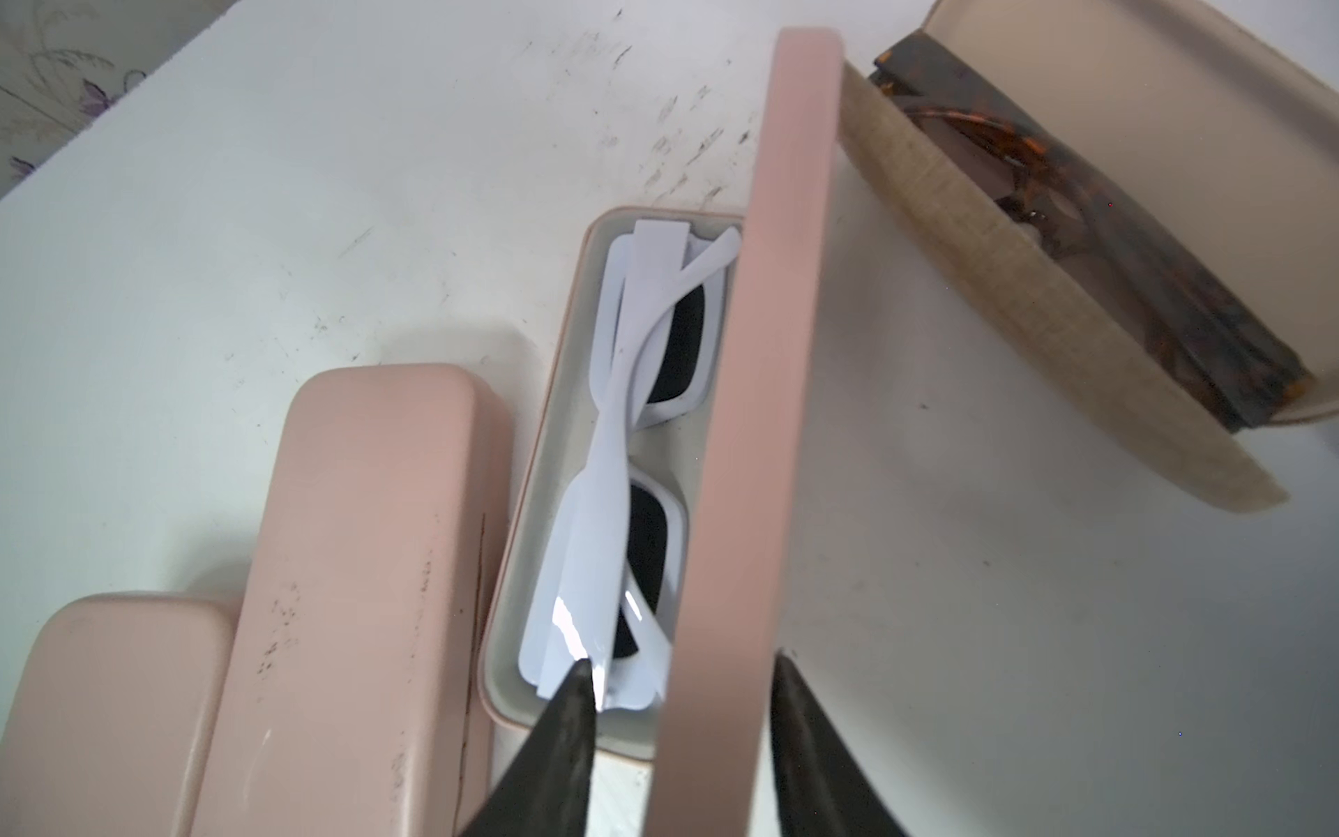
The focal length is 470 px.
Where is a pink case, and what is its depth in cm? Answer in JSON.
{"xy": [351, 736], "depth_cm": 12.8}
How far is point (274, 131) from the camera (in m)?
0.242
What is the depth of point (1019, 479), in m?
0.146
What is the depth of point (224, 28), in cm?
27.8
